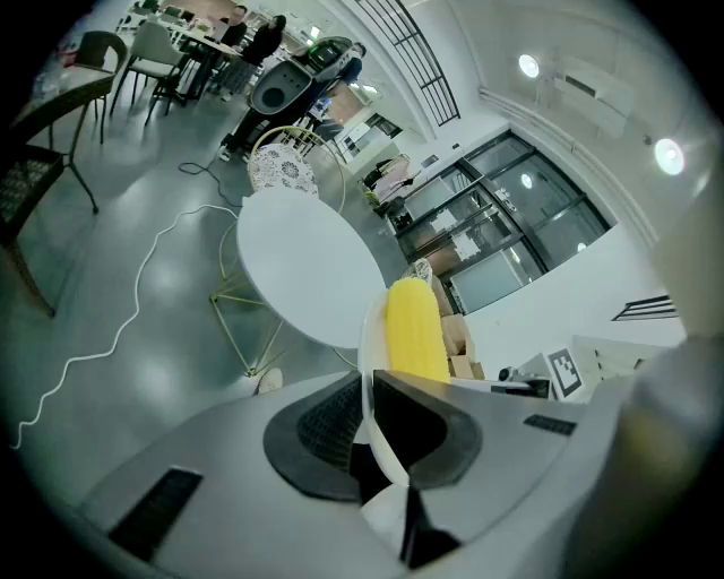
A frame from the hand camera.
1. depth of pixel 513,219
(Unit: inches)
113.4 in
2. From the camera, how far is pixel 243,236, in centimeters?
25.3 cm
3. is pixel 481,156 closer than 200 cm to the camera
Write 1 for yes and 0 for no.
0
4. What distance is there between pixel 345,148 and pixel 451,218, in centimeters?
406.2 cm
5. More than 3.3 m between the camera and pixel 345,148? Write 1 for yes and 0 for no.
1
